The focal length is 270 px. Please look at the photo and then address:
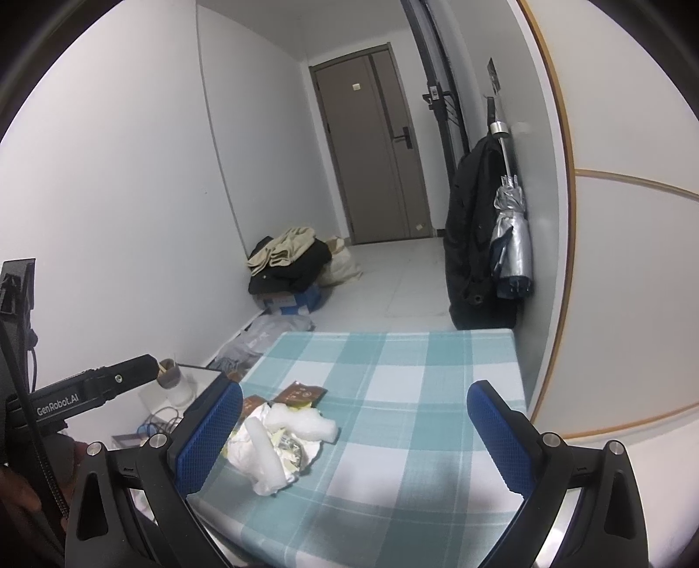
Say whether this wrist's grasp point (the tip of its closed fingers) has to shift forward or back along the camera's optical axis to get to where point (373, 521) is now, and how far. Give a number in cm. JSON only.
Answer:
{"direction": "forward", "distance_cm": 6.3}

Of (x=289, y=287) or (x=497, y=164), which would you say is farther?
(x=289, y=287)

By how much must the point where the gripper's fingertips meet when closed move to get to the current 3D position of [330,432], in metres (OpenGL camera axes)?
(-0.030, -0.107, -0.147)

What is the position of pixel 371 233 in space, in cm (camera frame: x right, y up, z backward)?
(15.9, 70.2, -263.6)

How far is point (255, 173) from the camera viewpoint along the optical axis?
147.8cm

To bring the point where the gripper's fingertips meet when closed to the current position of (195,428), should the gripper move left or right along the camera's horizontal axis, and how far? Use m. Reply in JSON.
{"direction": "left", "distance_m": 0.054}

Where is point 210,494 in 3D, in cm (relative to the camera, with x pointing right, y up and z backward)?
(-17.7, -23.3, -23.0)

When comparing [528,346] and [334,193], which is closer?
[528,346]

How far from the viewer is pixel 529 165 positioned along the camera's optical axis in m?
0.330

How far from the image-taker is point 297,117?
6.225 ft

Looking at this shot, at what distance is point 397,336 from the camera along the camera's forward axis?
0.451 meters

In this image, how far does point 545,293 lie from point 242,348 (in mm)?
1106

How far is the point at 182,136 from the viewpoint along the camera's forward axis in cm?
92.5

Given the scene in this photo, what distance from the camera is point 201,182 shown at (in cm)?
109.2

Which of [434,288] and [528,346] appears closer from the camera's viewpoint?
[528,346]

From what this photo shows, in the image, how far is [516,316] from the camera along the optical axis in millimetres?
504

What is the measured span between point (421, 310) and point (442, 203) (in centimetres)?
141.4

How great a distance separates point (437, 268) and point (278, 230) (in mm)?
1098

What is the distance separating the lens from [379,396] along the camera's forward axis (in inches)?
13.53

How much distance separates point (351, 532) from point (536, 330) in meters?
0.423

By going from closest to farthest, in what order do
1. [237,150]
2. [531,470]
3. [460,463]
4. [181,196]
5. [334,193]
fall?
[531,470] < [460,463] < [181,196] < [237,150] < [334,193]

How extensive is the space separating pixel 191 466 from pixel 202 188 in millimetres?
1411

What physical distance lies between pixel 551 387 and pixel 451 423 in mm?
271

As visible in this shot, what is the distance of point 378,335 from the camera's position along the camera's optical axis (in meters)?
0.464

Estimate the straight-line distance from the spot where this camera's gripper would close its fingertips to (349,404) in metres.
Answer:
0.234

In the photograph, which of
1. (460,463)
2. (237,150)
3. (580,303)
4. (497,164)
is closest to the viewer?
(460,463)

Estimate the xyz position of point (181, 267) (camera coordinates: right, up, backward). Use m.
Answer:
(-0.783, 0.162, -1.020)
